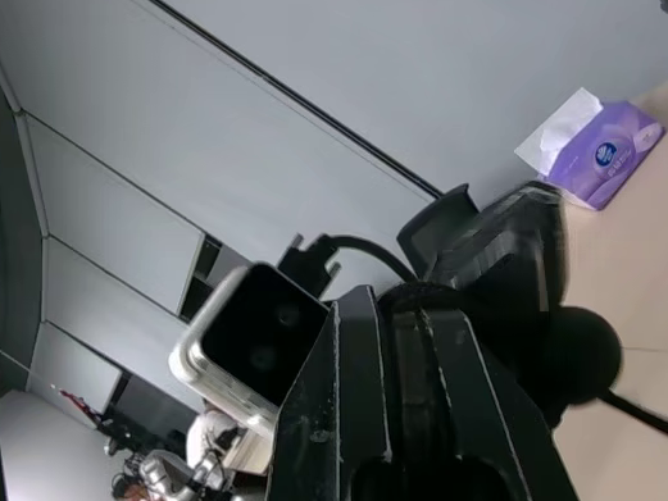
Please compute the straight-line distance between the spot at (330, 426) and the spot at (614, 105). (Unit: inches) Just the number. 26.6
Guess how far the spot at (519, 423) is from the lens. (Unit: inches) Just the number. 2.5
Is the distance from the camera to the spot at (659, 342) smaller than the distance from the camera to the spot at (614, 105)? yes
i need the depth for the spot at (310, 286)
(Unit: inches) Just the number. 7.7
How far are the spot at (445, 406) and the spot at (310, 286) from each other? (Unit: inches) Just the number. 5.1
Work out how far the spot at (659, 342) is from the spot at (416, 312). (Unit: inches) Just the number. 15.7
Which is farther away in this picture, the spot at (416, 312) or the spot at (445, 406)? spot at (416, 312)
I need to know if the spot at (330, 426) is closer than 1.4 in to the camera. no
